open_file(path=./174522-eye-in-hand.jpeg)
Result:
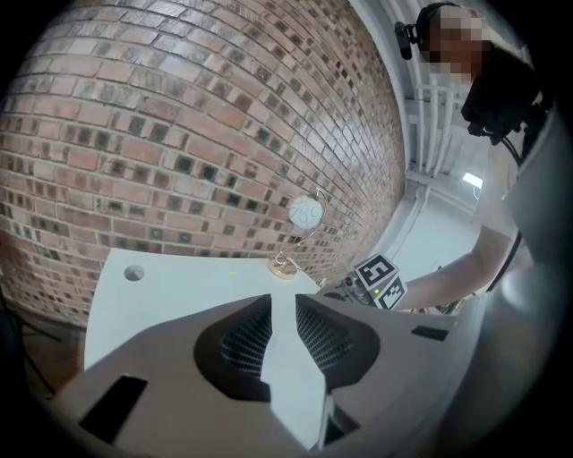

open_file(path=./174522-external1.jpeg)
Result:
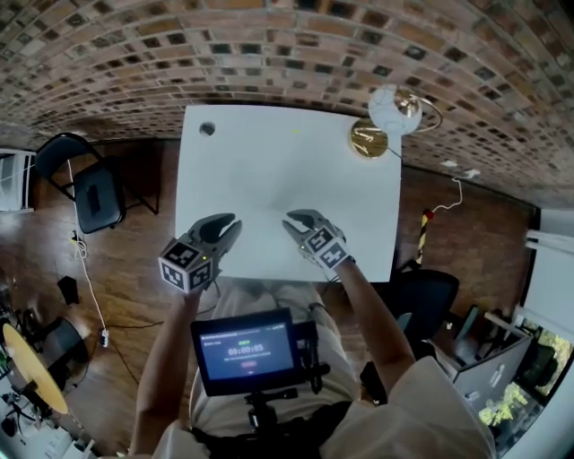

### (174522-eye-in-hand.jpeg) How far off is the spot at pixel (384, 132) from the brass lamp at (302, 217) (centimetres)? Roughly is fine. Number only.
116

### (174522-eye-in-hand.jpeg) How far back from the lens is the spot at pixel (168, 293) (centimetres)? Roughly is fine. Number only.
26

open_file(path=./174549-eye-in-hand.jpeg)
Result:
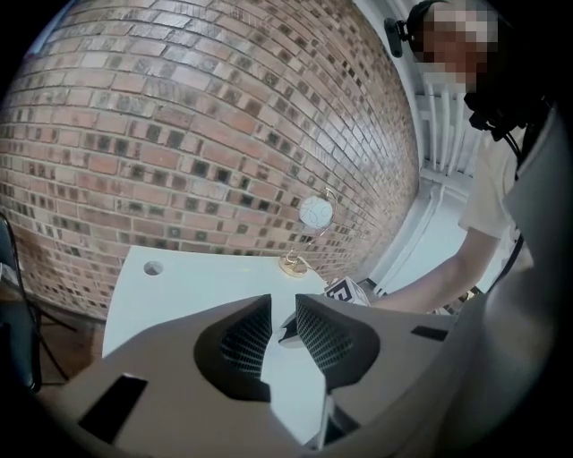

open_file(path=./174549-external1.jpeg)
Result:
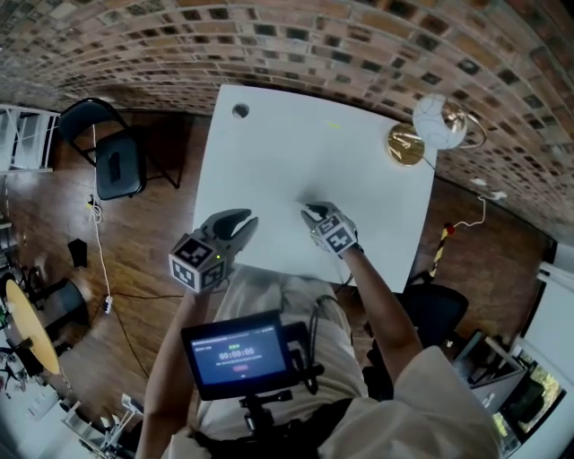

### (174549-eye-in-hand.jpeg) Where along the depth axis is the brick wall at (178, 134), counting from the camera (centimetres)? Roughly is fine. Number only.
29

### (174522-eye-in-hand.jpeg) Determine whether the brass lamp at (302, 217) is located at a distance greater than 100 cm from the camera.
no

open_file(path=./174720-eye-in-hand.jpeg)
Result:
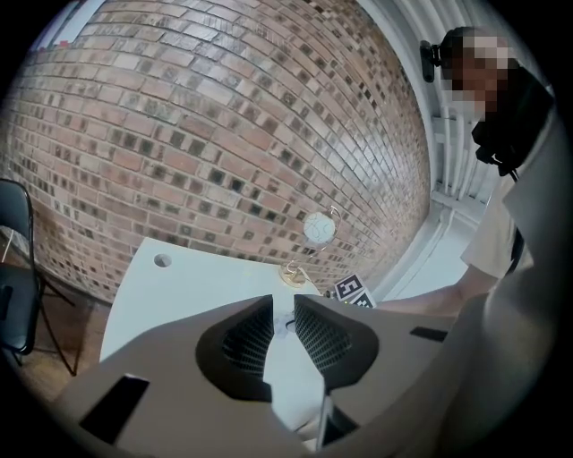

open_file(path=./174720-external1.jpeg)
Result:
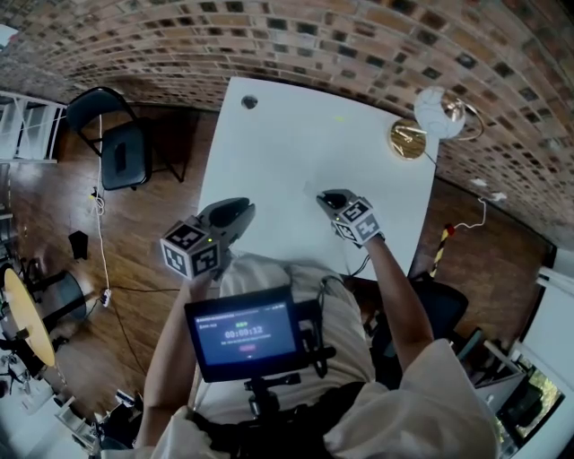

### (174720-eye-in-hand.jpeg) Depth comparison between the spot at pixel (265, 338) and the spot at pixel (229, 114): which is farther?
spot at pixel (229, 114)

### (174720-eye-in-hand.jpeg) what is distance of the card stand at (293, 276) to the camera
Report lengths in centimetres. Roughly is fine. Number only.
66

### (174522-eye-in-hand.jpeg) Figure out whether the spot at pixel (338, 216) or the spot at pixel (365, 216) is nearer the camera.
spot at pixel (338, 216)

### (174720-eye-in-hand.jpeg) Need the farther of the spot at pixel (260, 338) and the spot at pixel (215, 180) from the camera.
spot at pixel (215, 180)

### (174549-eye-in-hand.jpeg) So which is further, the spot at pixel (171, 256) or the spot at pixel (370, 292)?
spot at pixel (370, 292)

